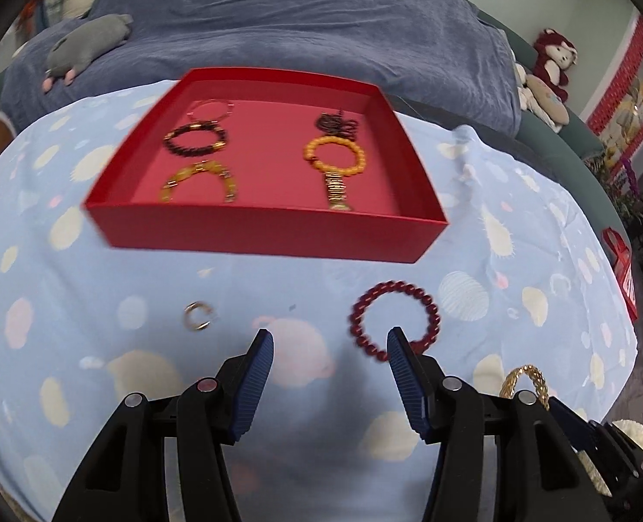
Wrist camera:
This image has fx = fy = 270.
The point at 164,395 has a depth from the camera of 4.6 in.
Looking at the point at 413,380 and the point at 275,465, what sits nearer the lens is the point at 413,380.
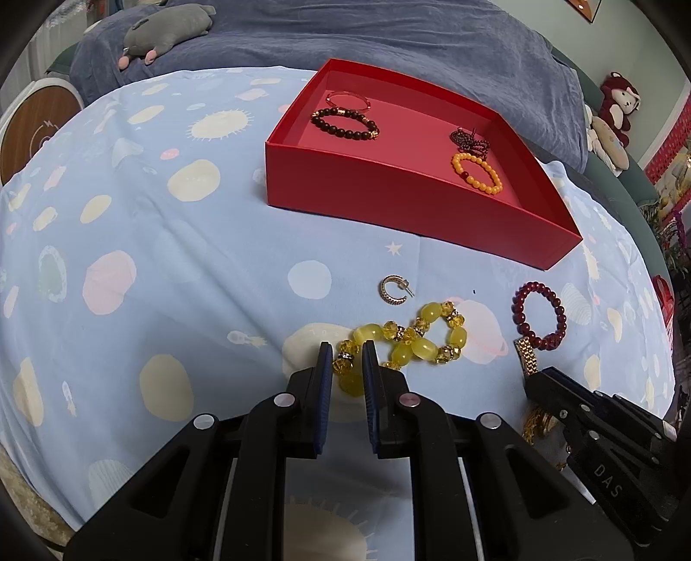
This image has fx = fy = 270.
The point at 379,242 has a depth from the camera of 6.5 in.
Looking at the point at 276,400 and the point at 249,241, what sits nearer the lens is the point at 276,400.
